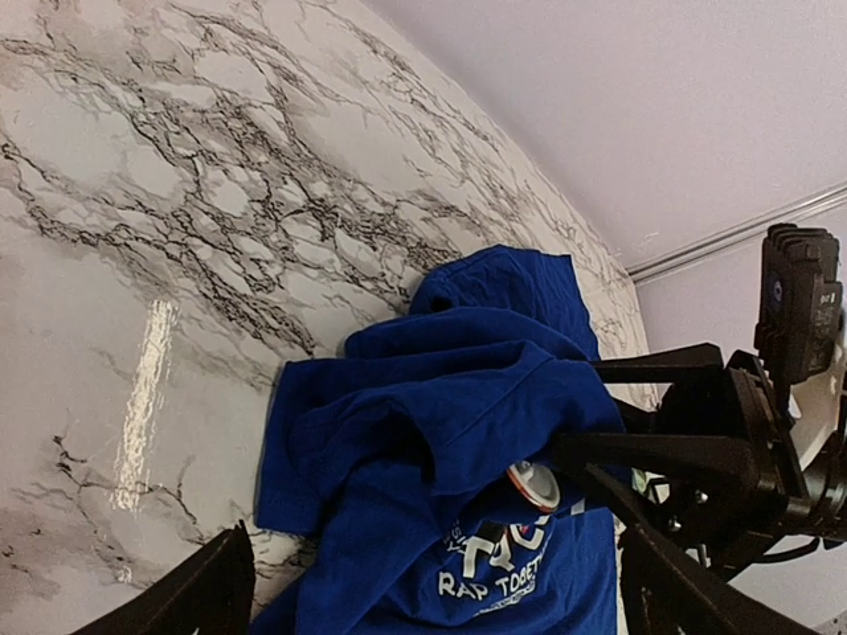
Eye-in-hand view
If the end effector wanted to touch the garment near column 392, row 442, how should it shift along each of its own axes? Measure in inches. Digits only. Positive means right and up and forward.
-0.7, -1.1, 3.0
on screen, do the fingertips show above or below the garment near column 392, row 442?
below
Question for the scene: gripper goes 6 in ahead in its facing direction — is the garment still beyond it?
no
